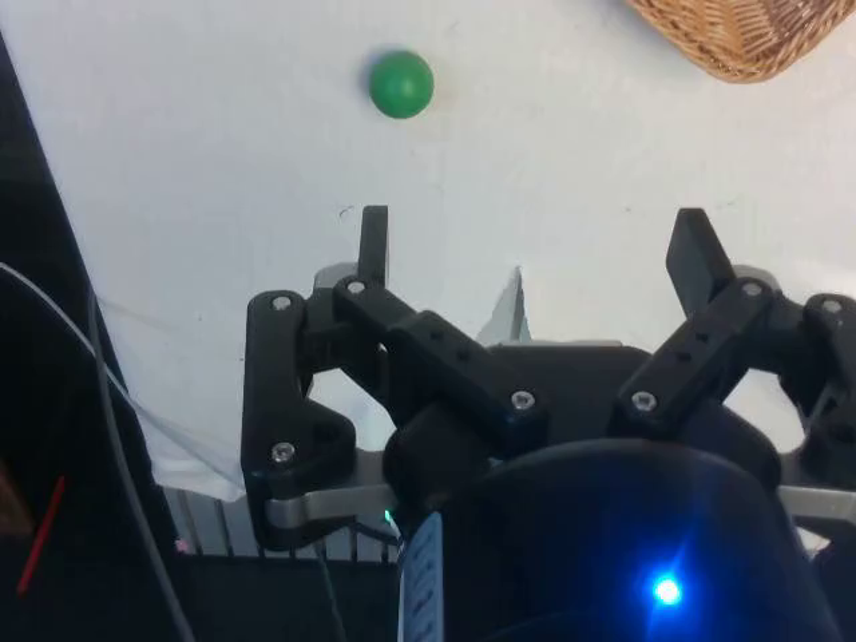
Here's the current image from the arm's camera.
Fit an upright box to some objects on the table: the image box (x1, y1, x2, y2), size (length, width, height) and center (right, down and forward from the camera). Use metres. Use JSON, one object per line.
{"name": "green ball", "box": [369, 51, 433, 119], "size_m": [0.038, 0.037, 0.042], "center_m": [-0.017, -0.164, 0.545]}

